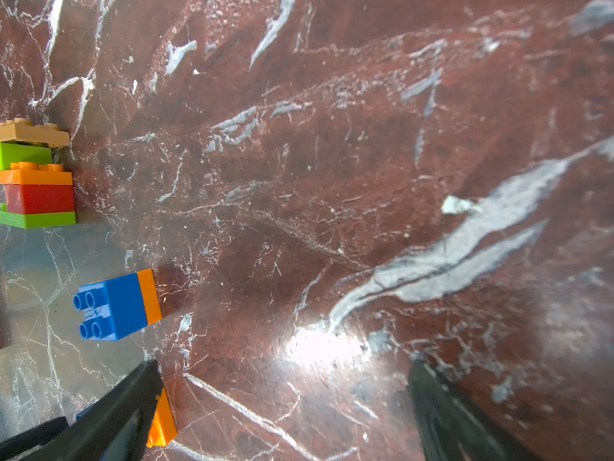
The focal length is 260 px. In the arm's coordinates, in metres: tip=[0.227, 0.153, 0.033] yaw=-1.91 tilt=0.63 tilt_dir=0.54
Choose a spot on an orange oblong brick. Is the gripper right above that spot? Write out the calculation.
Orange oblong brick: at (47, 175)
Spot straight below the gripper: (312, 341)
Gap right in the picture ≈ -0.205 m
Gap up in the picture ≈ 0.076 m
Picture right, in the arm's axes = (cos(yaw), sin(yaw)) = (cos(-1.91), sin(-1.91)) = (-0.333, -0.943)
Picture up, in the arm's axes = (-sin(yaw), cos(yaw)) = (0.943, -0.333)
Move = gap right × picture right + gap up × picture up = -0.205 × (-0.333, -0.943) + 0.076 × (0.943, -0.333) = (0.140, 0.168) m
New position = tip + move = (0.227, 0.153) + (0.140, 0.168) = (0.367, 0.321) m
Distance to move = √(0.140² + 0.168²) = 0.219 m
Lined up (within 0.02 m)? 0.219 ≥ 0.02, so no
